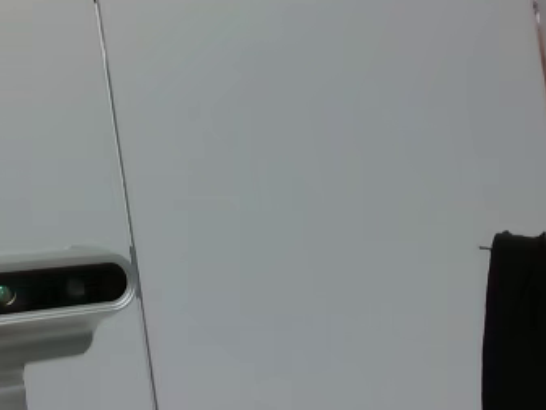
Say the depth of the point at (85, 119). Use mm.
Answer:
I'd say 834mm.
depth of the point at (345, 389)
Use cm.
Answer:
Its depth is about 87.3cm.
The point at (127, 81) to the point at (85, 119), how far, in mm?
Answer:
About 49mm apart.
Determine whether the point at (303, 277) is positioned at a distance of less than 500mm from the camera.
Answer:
No.
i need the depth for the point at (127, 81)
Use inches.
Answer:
Around 33.3in.
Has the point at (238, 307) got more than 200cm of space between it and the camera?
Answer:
No.
